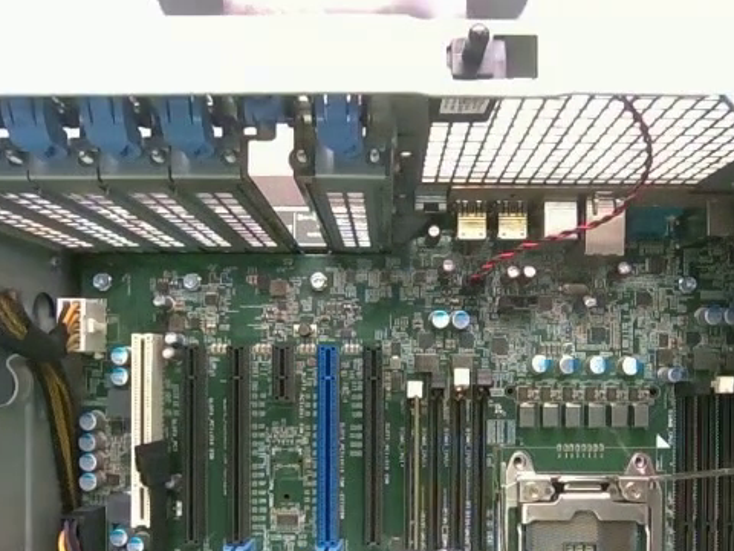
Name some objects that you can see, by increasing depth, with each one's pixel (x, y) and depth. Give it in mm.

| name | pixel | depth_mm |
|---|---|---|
| blue plastic latch | [109, 123] | 155 |
| blue plastic latch | [185, 121] | 155 |
| blue plastic latch | [338, 117] | 155 |
| blue plastic latch | [34, 126] | 155 |
| blue plastic latch | [257, 110] | 161 |
| white connector slot | [146, 366] | 264 |
| black expansion slot | [193, 391] | 269 |
| black expansion slot | [283, 374] | 269 |
| black expansion slot | [373, 395] | 271 |
| black memory slot | [436, 400] | 271 |
| black expansion slot | [237, 409] | 272 |
| black memory slot | [457, 403] | 273 |

